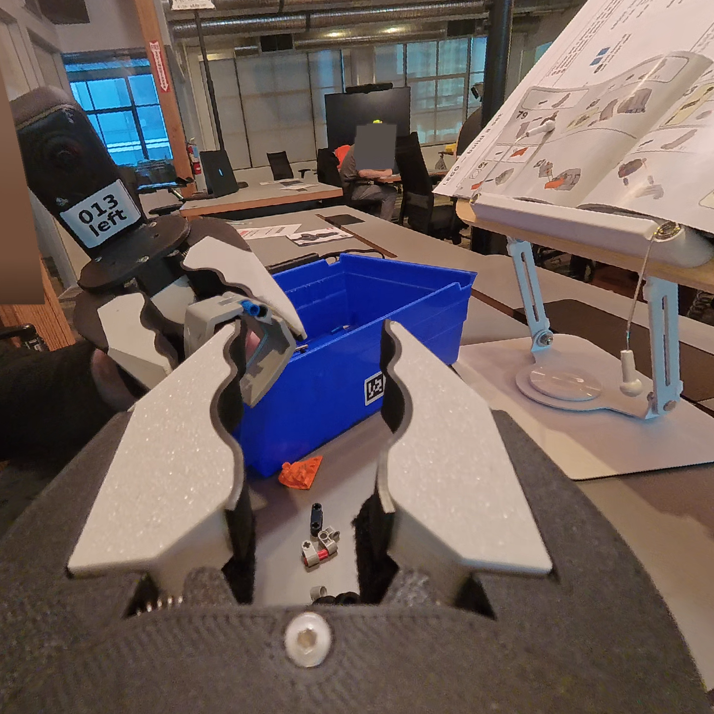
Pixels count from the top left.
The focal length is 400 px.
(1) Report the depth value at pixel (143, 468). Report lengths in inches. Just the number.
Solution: 2.8
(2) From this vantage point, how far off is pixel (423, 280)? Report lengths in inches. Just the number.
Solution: 18.8
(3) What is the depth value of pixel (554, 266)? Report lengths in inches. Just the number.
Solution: 107.2
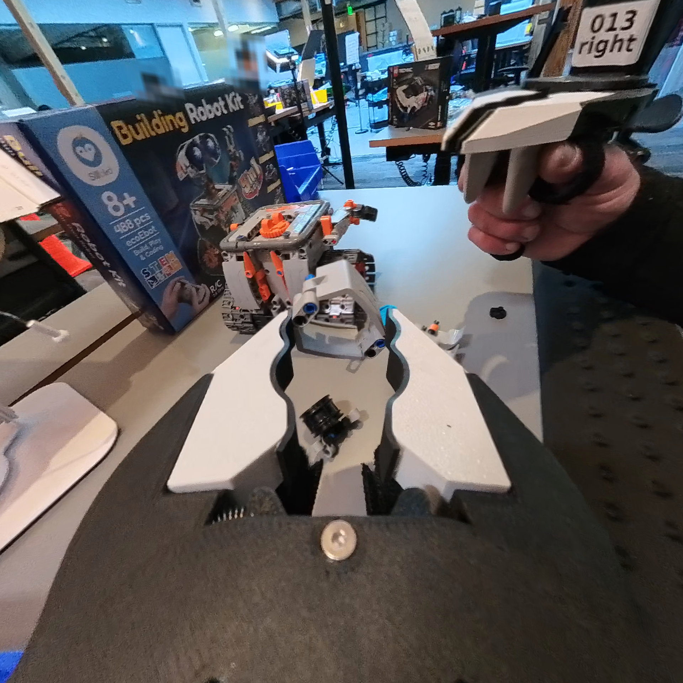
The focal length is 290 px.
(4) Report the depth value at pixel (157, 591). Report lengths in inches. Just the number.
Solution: 1.7
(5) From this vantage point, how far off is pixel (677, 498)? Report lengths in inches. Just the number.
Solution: 6.1
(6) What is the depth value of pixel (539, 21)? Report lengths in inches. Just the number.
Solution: 137.5
